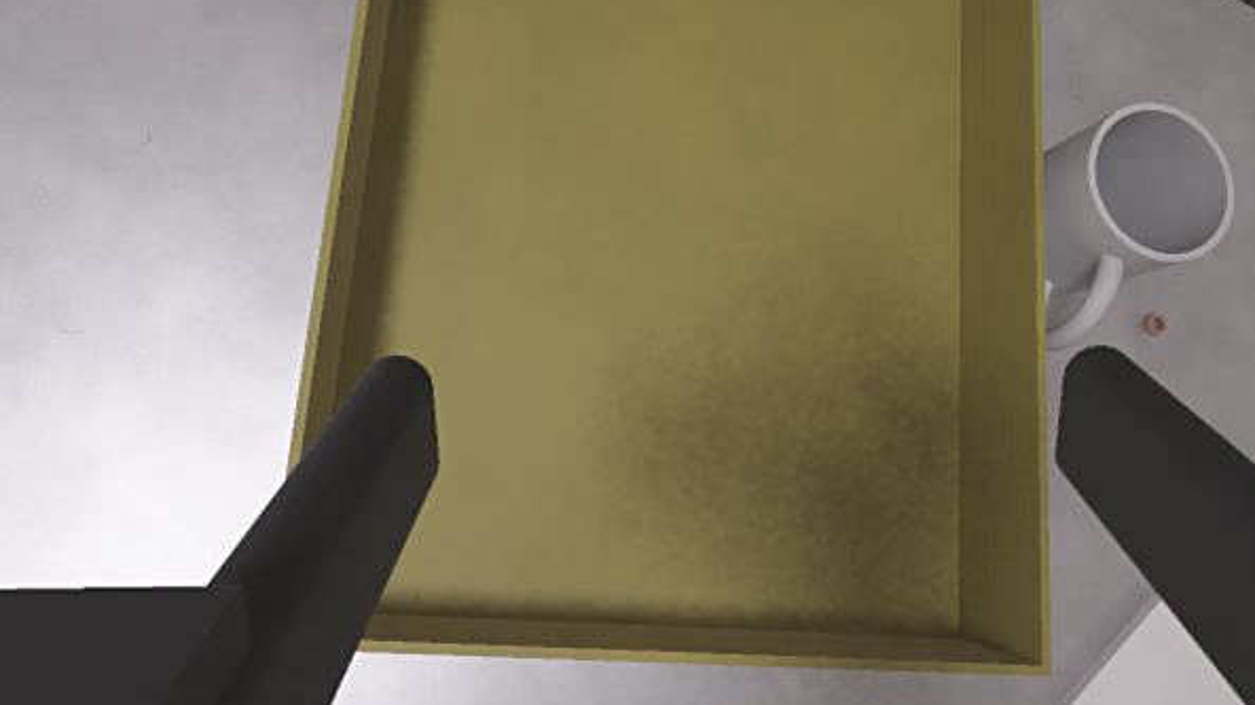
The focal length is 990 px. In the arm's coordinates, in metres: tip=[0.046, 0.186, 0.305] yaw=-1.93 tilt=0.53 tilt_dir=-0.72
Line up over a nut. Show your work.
Nut: pixel (1158, 324)
Where the gripper would land: (555, 455)
Gap right in the image ≈ 0.287 m
Gap up in the image ≈ 0.060 m
Image right, in the arm's axes = (cos(yaw), sin(yaw)) = (cos(-1.93), sin(-1.93)) = (-0.352, -0.936)
Image up, in the arm's axes = (-sin(yaw), cos(yaw)) = (0.936, -0.352)
Move = gap right × image right + gap up × image up = 0.287 × (-0.352, -0.936) + 0.060 × (0.936, -0.352) = (-0.045, -0.290) m
New position = tip + move = (0.046, 0.186) + (-0.045, -0.290) = (0.001, -0.104) m
Length of the move = √((-0.045)² + (-0.290)²) = 0.293 m
Already lined up (within 0.02 m)? 0.293 ≥ 0.02, so no
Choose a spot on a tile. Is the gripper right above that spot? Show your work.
Tile: pixel (1158, 701)
Where the gripper would land: (555, 455)
Gap right in the image ≈ 0.262 m
Gap up in the image ≈ -0.107 m
Image right, in the arm's axes = (cos(yaw), sin(yaw)) = (cos(-1.93), sin(-1.93)) = (-0.352, -0.936)
Image up, in the arm's axes = (-sin(yaw), cos(yaw)) = (0.936, -0.352)
Move = gap right × image right + gap up × image up = 0.262 × (-0.352, -0.936) + (-0.107) × (0.936, -0.352) = (-0.192, -0.208) m
New position = tip + move = (0.046, 0.186) + (-0.192, -0.208) = (-0.146, -0.022) m
Length of the move = √((-0.192)² + (-0.208)²) = 0.283 m
Lined up (within 0.02 m)? 0.283 ≥ 0.02, so no
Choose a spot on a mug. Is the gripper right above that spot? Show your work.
Mug: pixel (1141, 193)
Where the gripper would land: (555, 455)
Gap right in the image ≈ 0.257 m
Gap up in the image ≈ 0.112 m
Image right, in the arm's axes = (cos(yaw), sin(yaw)) = (cos(-1.93), sin(-1.93)) = (-0.352, -0.936)
Image up, in the arm's axes = (-sin(yaw), cos(yaw)) = (0.936, -0.352)
Move = gap right × image right + gap up × image up = 0.257 × (-0.352, -0.936) + 0.112 × (0.936, -0.352) = (0.014, -0.280) m
New position = tip + move = (0.046, 0.186) + (0.014, -0.280) = (0.060, -0.094) m
Length of the move = √(0.014² + (-0.280)²) = 0.280 m
Lined up (within 0.02 m)? 0.280 ≥ 0.02, so no
